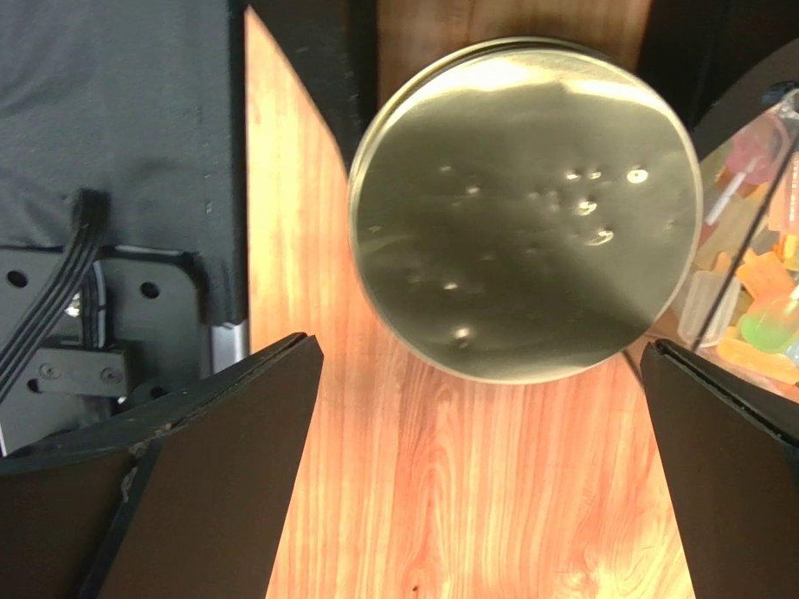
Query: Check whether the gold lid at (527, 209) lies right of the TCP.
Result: Yes.
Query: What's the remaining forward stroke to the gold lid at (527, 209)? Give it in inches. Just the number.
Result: 0.5
